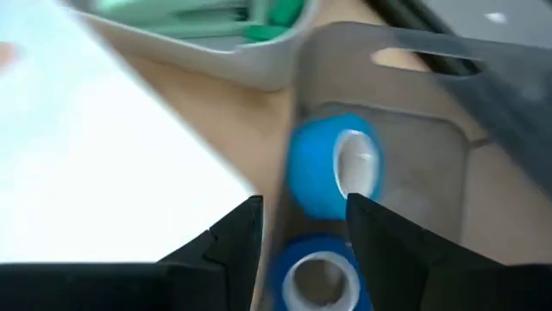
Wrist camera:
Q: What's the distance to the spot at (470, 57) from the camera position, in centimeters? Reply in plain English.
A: From where the picture was taken, the spot at (470, 57) is about 14.0 centimeters away.
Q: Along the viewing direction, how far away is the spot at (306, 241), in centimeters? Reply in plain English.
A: The range from the camera to the spot at (306, 241) is 17.6 centimeters.
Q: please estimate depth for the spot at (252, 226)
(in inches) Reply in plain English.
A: In this image, the depth of the spot at (252, 226) is roughly 3.1 inches.
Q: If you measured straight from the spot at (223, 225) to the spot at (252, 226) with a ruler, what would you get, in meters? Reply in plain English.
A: The spot at (252, 226) lies at a distance from the spot at (223, 225) of about 0.008 meters.
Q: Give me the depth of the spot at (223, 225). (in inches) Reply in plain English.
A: The camera sees the spot at (223, 225) at a depth of 3.1 inches.
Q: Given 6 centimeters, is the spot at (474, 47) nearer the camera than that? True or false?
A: False.
